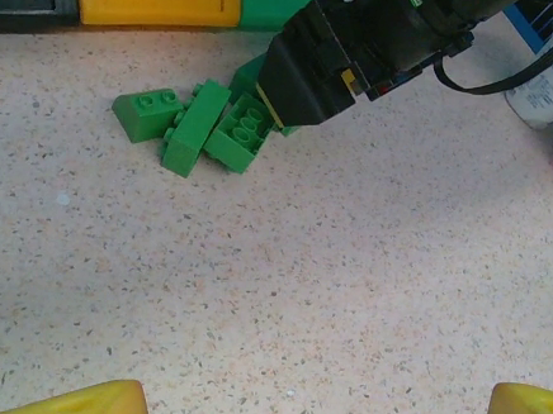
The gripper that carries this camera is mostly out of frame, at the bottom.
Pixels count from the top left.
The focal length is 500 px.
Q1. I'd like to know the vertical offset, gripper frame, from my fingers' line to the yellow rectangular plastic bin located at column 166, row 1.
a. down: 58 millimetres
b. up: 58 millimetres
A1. b

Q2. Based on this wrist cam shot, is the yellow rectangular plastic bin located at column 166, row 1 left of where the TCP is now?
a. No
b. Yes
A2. b

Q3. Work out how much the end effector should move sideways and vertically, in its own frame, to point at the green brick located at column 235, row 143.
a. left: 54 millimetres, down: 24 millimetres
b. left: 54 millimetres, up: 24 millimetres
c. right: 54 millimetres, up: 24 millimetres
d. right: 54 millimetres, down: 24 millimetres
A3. a

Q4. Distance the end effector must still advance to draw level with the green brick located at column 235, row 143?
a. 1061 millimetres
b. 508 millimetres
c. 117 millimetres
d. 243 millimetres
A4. d

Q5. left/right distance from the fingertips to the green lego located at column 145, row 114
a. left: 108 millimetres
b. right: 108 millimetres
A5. a

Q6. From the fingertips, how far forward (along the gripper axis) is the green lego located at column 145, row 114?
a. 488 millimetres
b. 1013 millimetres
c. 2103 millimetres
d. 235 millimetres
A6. d

